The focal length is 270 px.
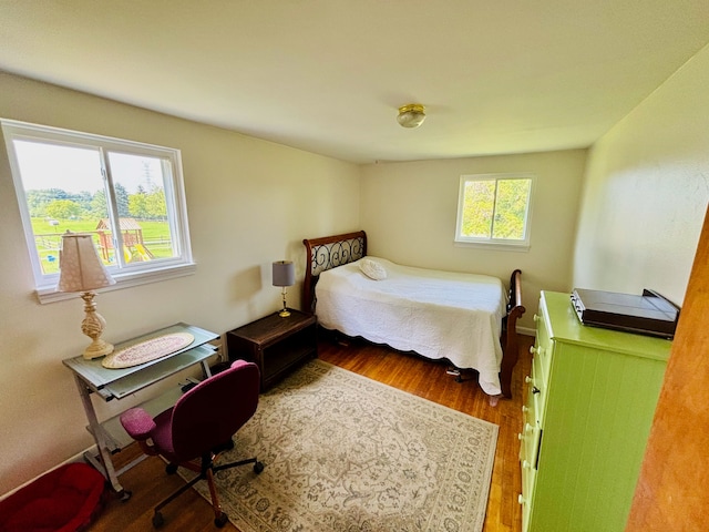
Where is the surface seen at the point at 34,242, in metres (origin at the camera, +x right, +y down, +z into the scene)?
(-1.86, -0.14, 1.58)

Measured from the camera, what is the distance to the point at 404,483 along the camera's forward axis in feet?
5.50

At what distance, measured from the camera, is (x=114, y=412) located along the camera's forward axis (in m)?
1.94

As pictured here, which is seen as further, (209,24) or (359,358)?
(359,358)

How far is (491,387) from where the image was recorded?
238cm

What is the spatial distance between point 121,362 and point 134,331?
0.42 m

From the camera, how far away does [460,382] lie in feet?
8.75

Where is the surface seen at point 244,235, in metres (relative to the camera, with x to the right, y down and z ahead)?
(-1.12, -0.31, 2.75)

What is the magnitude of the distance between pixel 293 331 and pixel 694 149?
2.83 meters

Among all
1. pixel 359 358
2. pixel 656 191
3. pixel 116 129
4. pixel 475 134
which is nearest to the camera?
pixel 656 191

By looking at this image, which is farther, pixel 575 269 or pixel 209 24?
pixel 575 269

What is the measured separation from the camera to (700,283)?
60 centimetres

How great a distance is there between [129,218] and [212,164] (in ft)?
2.62

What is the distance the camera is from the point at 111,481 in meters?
1.60

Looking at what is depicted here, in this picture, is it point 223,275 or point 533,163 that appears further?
point 533,163

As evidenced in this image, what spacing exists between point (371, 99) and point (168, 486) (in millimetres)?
2696

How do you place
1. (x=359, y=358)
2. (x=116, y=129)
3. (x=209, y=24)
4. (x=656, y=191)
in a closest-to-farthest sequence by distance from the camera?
(x=209, y=24) → (x=656, y=191) → (x=116, y=129) → (x=359, y=358)

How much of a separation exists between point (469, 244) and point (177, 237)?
11.5 feet

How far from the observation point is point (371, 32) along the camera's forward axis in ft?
3.40

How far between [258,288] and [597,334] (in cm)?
276

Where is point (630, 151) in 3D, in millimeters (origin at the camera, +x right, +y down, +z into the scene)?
(1814, -753, 1782)

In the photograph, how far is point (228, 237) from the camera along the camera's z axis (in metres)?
2.62

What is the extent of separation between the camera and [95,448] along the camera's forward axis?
1830 mm
